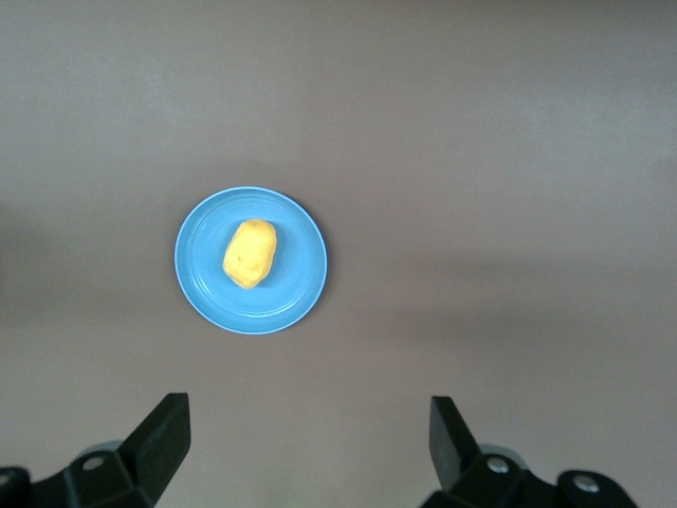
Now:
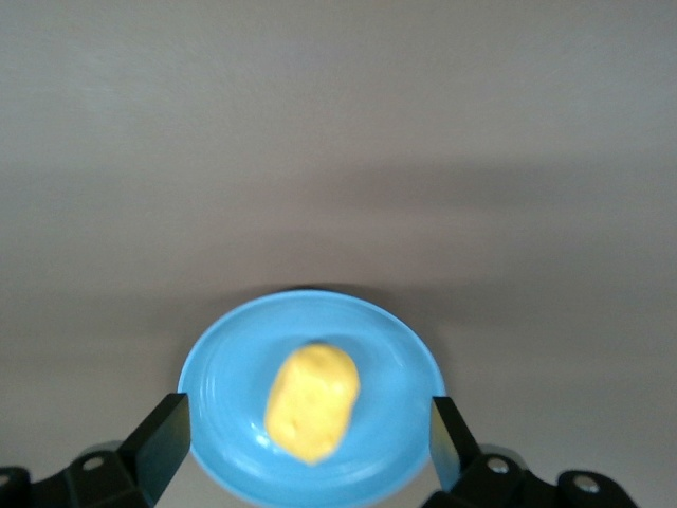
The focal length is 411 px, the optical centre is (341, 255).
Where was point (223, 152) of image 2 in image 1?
[216, 114]
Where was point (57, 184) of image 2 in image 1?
[130, 124]
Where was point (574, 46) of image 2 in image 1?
[391, 74]
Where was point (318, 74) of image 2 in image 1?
[266, 79]
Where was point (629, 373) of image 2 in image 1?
[435, 258]
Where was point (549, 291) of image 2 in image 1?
[386, 203]
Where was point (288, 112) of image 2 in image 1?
[250, 97]
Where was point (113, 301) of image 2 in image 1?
[149, 191]
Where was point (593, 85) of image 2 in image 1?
[402, 94]
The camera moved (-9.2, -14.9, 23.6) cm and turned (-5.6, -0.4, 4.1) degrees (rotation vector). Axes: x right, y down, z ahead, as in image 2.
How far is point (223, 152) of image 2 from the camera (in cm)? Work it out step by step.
Match in image 1: (216, 114)
Lens distortion: small
Corrected for the turn = (216, 114) rotated by (5.6, 0.4, -4.1) degrees = (203, 78)
Disparity in y = 78 - 152 = -74 px
Pixels from centre = 78 - 255 = -177 px
Depth = (focal length * move down - pixels from centre * move ahead) / disparity = (411 * (-14.9) - (-177) * 23.6) / (-74) = (-6123.9 - (-4177.2)) / (-74) = -1946.7 / (-74) = 26.3 cm
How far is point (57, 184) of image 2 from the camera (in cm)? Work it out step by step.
Match in image 1: (130, 124)
Lens distortion: small
Corrected for the turn = (130, 124) rotated by (5.6, 0.4, -4.1) degrees = (116, 95)
Disparity in y = 95 - 184 = -89 px
Pixels from centre = 95 - 255 = -160 px
Depth = (focal length * move down - pixels from centre * move ahead) / disparity = (411 * (-14.9) - (-160) * 23.6) / (-89) = (-6123.9 - (-3776)) / (-89) = -2347.9 / (-89) = 26.4 cm
